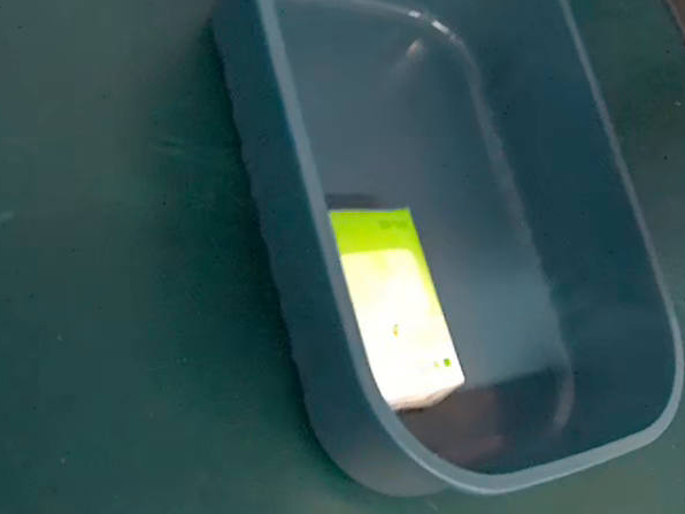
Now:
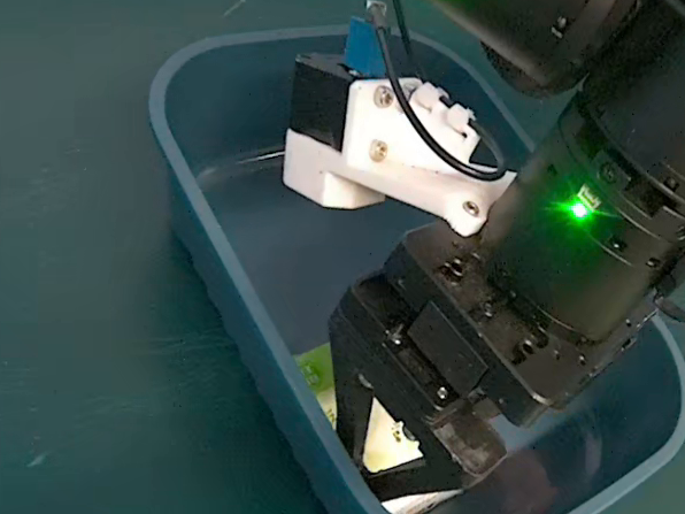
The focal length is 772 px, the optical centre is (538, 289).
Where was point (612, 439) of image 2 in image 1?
[586, 405]
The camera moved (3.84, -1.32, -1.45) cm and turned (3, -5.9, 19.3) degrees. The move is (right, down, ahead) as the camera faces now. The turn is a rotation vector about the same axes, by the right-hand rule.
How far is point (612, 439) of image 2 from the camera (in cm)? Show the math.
In image 1: (586, 405)
Lens distortion: small, but non-square pixels can throw off triangulation
Estimated depth ≈ 35.7 cm
